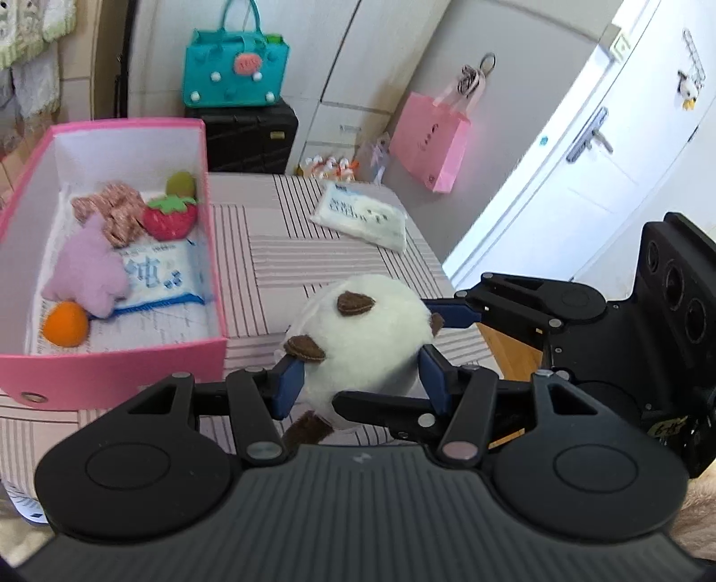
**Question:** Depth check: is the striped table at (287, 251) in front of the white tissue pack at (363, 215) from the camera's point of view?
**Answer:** yep

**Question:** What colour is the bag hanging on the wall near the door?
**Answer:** The hanging bag is pink.

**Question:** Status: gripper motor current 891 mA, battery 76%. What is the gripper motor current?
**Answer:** 891 mA

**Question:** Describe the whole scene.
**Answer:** A black gripper holds a round white plush toy with brown patches over a surface with a striped cover. To the left is an open box with soft toys and a white and blue packet inside, and another packet lies on the striped cover. Cabinets, bags and a white door are in the background.

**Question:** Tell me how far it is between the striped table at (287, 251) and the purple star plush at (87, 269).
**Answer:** Best guess: 23.9 centimeters.

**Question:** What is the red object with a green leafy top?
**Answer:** A toy strawberry

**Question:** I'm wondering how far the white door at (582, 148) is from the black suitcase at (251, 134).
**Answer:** The distance is about 100.4 centimeters.

